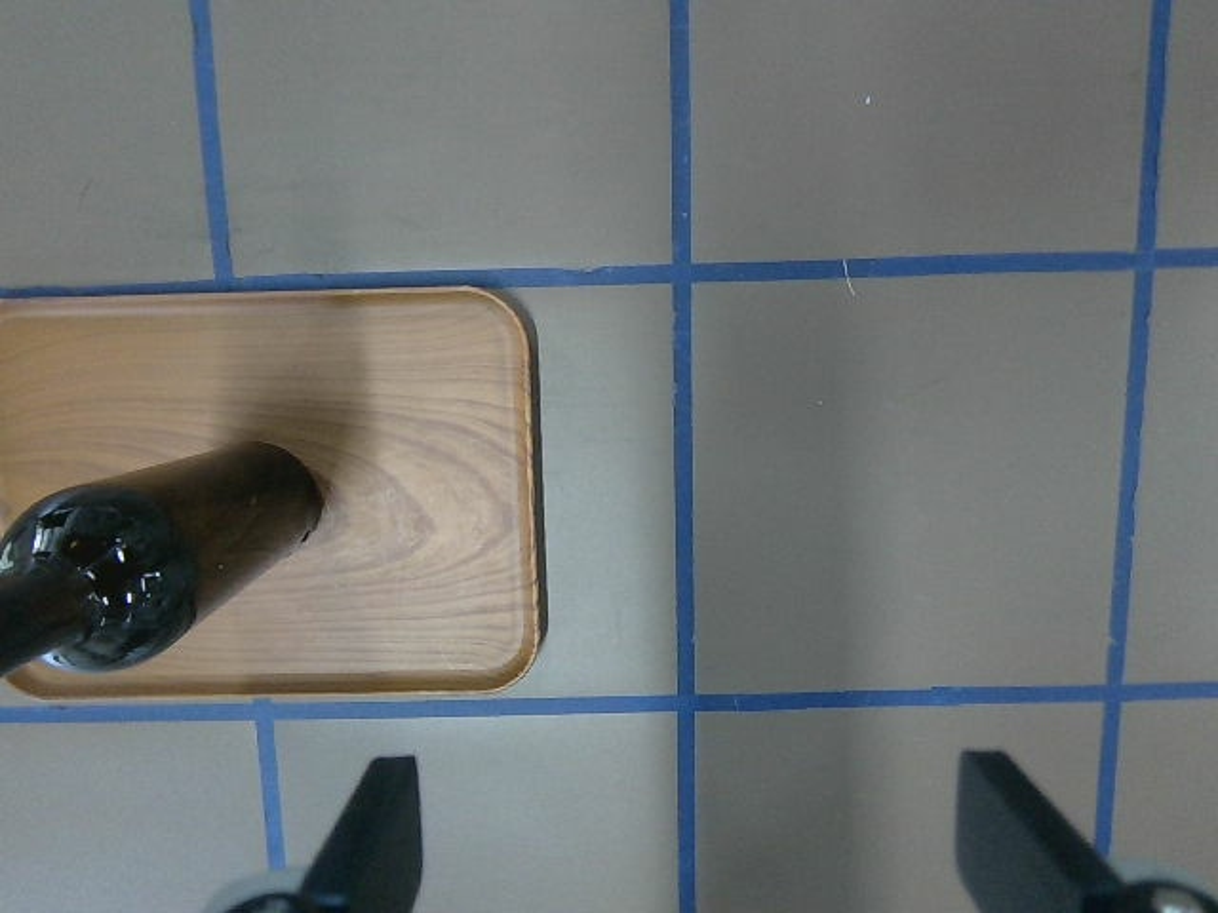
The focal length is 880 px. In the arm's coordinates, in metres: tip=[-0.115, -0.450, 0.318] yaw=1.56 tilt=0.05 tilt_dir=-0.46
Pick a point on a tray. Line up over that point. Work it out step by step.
Tray: at (394, 388)
Where the gripper would land: (649, 476)
Offset right in the picture ~ -0.137 m
Offset up in the picture ~ 0.050 m
Picture right, in the arm's axes = (cos(yaw), sin(yaw)) = (cos(1.56), sin(1.56)) = (0.011, 1.000)
Picture up, in the arm's axes = (-sin(yaw), cos(yaw)) = (-1.000, 0.011)
Move = offset right * picture right + offset up * picture up = -0.137 * (0.011, 1.000) + 0.050 * (-1.000, 0.011) = (-0.052, -0.136) m
Goal = tip + move = (-0.115, -0.450) + (-0.052, -0.136) = (-0.167, -0.586) m
Distance to move = sqrt((-0.052)**2 + (-0.136)**2) = 0.146 m
Lined up before the move (within 0.02 m)? 0.146 >= 0.02, so no
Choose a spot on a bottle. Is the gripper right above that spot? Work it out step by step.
Bottle: at (117, 562)
Where the gripper would land: (649, 476)
Offset right in the picture ~ -0.197 m
Offset up in the picture ~ -0.002 m
Picture right, in the arm's axes = (cos(yaw), sin(yaw)) = (cos(1.56), sin(1.56)) = (0.011, 1.000)
Picture up, in the arm's axes = (-sin(yaw), cos(yaw)) = (-1.000, 0.011)
Move = offset right * picture right + offset up * picture up = -0.197 * (0.011, 1.000) + (-0.002) * (-1.000, 0.011) = (0.000, -0.197) m
Goal = tip + move = (-0.115, -0.450) + (0.000, -0.197) = (-0.115, -0.647) m
Distance to move = sqrt(0.000**2 + (-0.197)**2) = 0.197 m
Lined up (within 0.02 m)? 0.197 >= 0.02, so no
